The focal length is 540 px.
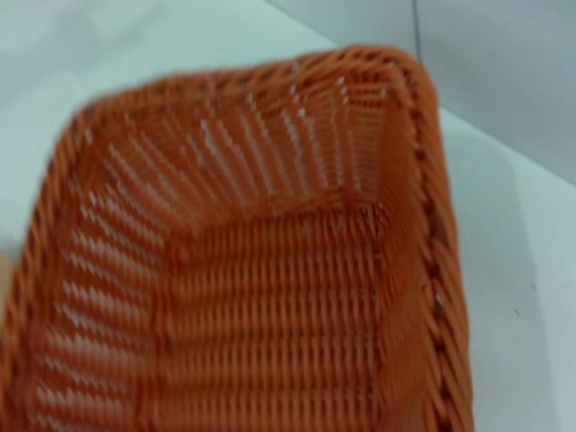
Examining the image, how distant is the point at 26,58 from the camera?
0.48 meters

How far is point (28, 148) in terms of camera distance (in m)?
0.43

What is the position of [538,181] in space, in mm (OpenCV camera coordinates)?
(141, -21, 317)

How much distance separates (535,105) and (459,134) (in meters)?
0.06

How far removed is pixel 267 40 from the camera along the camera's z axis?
42.8 centimetres

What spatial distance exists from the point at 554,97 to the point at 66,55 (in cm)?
39.1

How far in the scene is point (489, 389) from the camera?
27.3cm

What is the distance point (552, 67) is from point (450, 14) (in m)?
0.06

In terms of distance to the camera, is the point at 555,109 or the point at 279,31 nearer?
the point at 555,109

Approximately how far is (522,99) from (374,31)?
109 millimetres

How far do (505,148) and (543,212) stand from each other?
0.156ft

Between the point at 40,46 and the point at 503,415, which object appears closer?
the point at 503,415

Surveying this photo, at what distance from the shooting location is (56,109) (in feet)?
1.47

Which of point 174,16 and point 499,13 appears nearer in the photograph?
point 499,13

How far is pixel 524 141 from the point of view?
31.7 cm

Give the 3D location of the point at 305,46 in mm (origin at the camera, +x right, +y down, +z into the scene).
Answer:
(9, -130, 415)

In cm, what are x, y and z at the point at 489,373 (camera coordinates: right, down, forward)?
(9.8, 7.9, 27.7)

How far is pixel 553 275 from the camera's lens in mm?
291

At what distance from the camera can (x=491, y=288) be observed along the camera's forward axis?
29.5 centimetres

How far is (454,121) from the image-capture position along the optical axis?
34.8 centimetres
